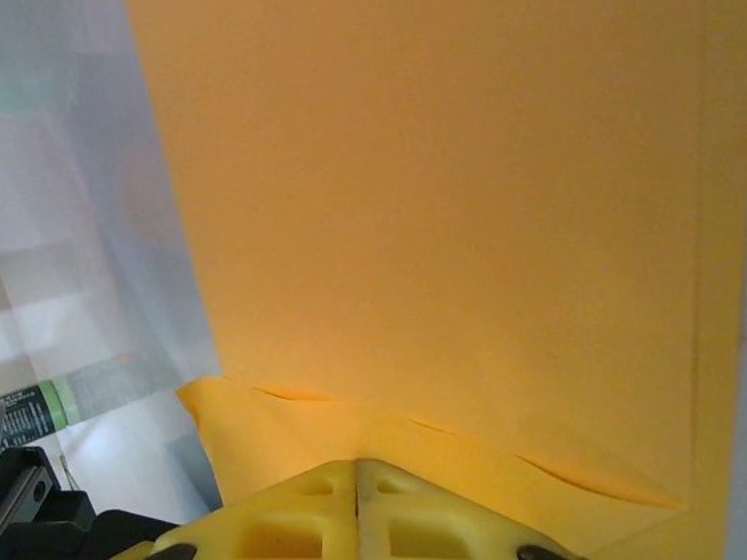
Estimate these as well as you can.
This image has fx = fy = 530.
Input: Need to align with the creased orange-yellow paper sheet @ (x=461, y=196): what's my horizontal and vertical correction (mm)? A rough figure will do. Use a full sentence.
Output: The horizontal and vertical correction to target the creased orange-yellow paper sheet @ (x=461, y=196) is 12 millimetres to the right and 55 millimetres up.
